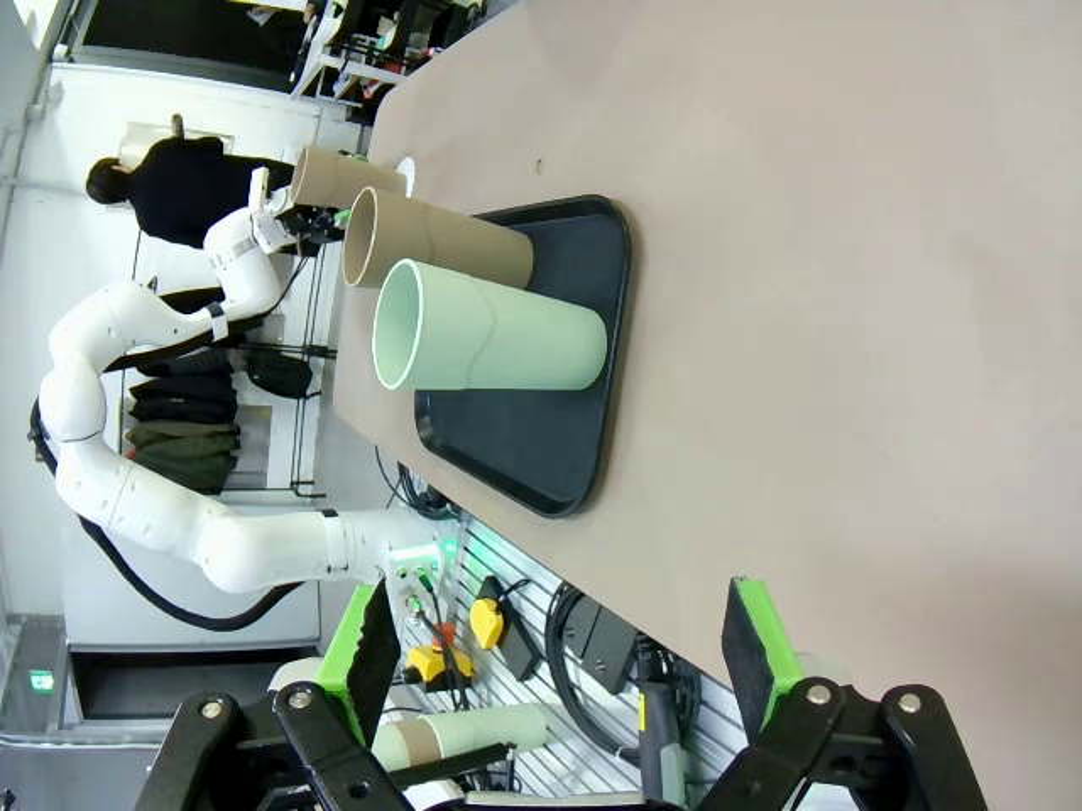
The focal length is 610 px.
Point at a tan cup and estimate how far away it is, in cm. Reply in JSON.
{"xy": [393, 227], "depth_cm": 45.9}
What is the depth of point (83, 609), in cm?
359.5
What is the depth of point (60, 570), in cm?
344.6
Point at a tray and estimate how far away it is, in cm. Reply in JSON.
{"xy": [531, 443], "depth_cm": 54.5}
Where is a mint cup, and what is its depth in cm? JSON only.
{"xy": [452, 330], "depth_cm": 37.7}
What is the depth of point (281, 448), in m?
4.146
